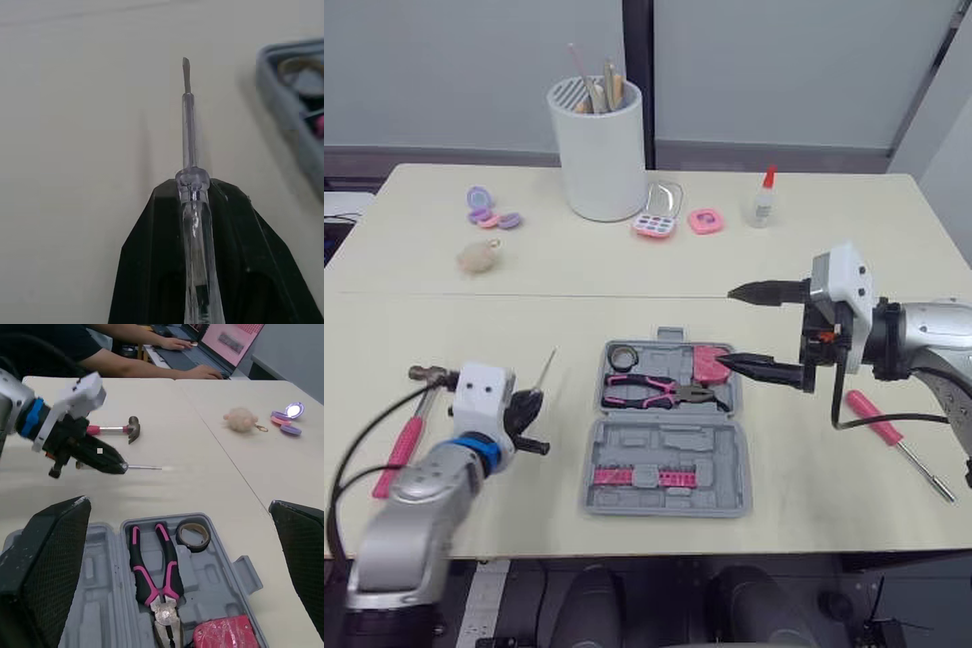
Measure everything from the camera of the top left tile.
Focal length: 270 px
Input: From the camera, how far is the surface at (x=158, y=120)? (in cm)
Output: 17.9 cm
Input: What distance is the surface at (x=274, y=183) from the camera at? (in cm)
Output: 15.0 cm
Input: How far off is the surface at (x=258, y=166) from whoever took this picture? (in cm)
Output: 15.6 cm
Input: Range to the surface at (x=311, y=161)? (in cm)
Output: 14.0 cm
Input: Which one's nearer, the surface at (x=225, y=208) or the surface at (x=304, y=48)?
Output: the surface at (x=225, y=208)
